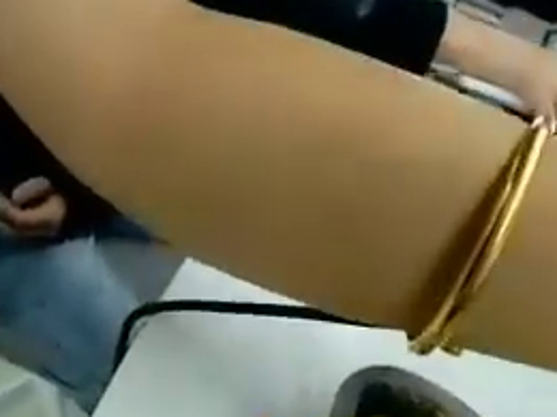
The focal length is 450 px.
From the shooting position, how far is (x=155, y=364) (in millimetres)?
149

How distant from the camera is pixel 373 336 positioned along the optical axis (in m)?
0.20

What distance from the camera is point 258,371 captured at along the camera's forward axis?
6.25 inches

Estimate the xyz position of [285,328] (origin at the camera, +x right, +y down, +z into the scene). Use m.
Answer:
(0.002, 0.050, 0.186)

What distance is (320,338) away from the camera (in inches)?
7.28

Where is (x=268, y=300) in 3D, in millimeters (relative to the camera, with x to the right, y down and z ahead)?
(-5, 41, 201)

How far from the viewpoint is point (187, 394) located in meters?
0.14

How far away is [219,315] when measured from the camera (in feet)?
0.60

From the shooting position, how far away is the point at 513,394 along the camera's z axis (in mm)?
170

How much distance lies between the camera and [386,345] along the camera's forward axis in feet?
0.62

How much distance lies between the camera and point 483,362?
7.45 inches
